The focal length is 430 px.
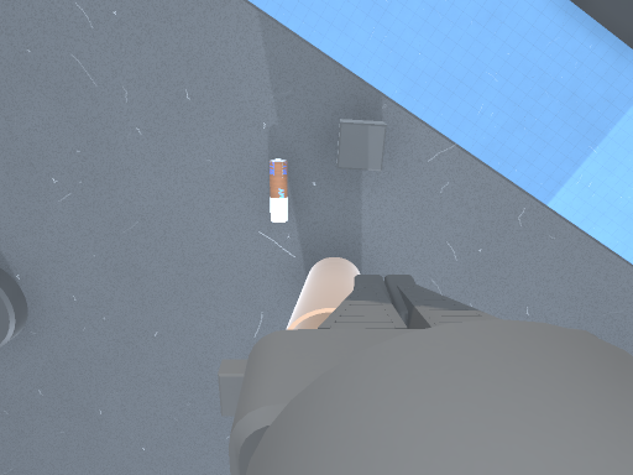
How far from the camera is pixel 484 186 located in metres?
0.348

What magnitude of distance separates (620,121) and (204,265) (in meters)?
0.936

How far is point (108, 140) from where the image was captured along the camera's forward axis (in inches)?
13.81

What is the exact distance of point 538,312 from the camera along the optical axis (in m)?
0.383

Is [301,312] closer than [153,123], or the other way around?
[301,312]

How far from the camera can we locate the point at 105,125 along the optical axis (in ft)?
1.138

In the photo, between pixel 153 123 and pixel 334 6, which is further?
pixel 334 6

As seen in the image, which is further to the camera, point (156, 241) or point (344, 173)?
point (156, 241)

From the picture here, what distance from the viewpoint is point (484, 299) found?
381 mm

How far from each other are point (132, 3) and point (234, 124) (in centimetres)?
11.1

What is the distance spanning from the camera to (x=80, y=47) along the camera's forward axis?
1.076 feet

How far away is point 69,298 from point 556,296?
0.444 metres

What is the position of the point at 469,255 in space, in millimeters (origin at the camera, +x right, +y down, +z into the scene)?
(131, 15, 368)

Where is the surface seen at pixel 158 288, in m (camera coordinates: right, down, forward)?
(-0.145, 0.047, 0.394)

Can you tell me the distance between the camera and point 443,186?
1.146ft

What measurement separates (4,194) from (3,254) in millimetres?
58

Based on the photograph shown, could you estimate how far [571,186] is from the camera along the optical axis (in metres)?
0.945
